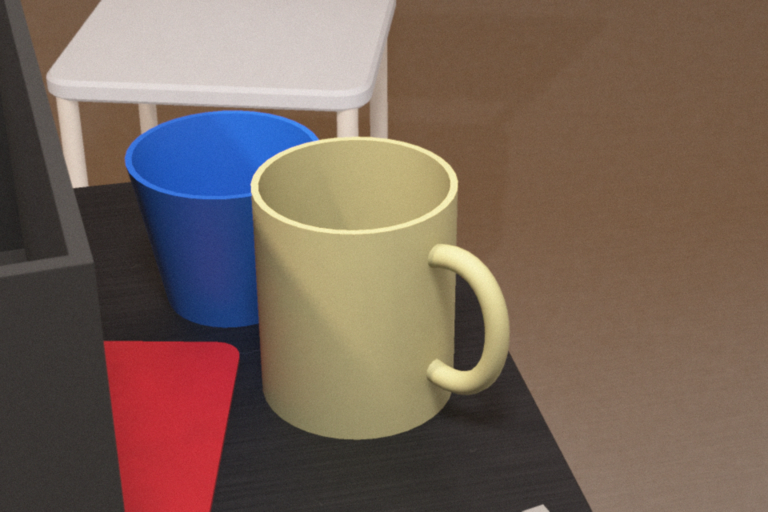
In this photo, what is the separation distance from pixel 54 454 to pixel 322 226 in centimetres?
32.6

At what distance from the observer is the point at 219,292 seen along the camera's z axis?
683 millimetres

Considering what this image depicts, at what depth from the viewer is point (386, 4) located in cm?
216.7

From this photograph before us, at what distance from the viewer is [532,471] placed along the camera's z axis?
604mm

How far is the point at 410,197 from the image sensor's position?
0.649 m

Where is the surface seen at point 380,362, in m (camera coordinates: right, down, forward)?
(-0.001, 0.044, 0.604)

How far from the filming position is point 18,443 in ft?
1.118

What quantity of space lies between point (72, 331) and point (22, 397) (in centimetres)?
2.0

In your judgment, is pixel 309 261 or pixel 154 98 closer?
pixel 309 261

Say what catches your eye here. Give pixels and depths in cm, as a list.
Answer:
- cup [207, 226]: 65.7 cm

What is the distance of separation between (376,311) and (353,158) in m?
0.087

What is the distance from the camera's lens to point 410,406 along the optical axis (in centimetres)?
62.3

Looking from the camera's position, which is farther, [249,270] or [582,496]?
[249,270]

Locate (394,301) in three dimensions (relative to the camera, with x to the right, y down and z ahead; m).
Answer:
(0.004, 0.018, 0.592)

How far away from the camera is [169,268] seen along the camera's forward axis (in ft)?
2.254

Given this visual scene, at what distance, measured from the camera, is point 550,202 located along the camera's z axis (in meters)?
2.595

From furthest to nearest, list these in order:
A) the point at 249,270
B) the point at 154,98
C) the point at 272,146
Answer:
the point at 154,98 → the point at 272,146 → the point at 249,270

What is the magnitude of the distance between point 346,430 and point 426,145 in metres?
2.193
